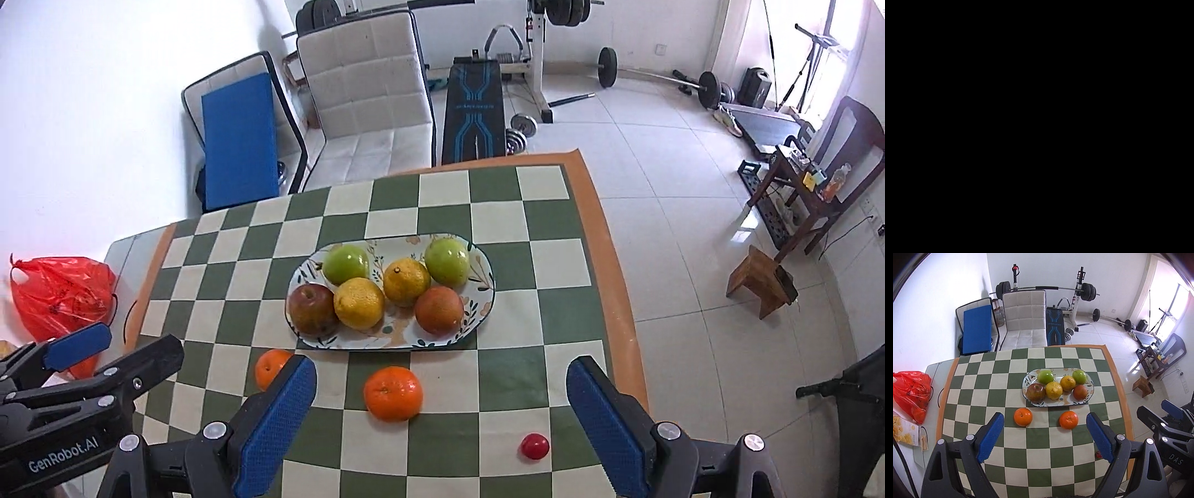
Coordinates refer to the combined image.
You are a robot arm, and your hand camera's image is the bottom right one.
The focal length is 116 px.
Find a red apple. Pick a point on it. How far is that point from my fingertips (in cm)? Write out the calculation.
Where the fingertips would meet: pixel (1044, 411), depth ≈ 13.1 cm
Red apple: pixel (1036, 392), depth ≈ 37.2 cm
Ahead = object depth - fingertip depth = 37.2 - 13.1 = 24.1 cm
Right of the fingertips ≈ -2.7 cm
Down from the fingertips ≈ 0.3 cm
Total distance = √(ahead² + right² + down²) = √(24.1² + (-2.7)² + 0.3²) = 24.3 cm
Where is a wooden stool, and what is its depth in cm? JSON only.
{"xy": [1143, 386], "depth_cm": 108.3}
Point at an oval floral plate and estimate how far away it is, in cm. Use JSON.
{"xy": [1090, 391], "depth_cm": 42.2}
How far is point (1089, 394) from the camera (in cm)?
41.6
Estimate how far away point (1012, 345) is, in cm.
97.6
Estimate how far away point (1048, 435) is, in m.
0.36
